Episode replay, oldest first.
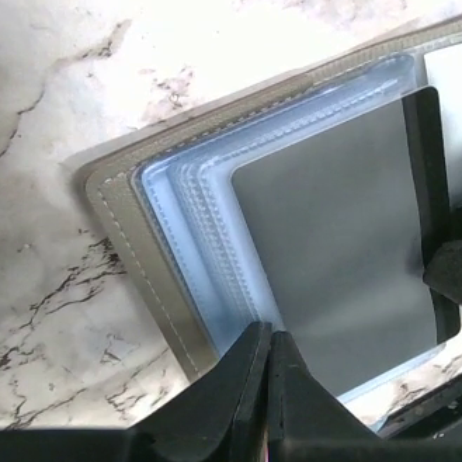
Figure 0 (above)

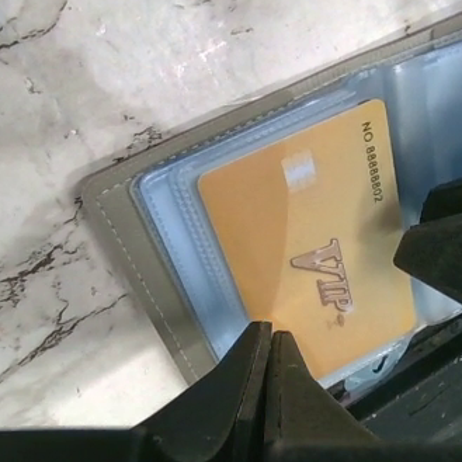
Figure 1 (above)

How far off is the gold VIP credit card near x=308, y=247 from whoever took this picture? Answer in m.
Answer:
0.157 m
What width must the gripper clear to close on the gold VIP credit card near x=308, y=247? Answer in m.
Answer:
0.054 m
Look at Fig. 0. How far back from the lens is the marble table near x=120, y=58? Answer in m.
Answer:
0.116 m
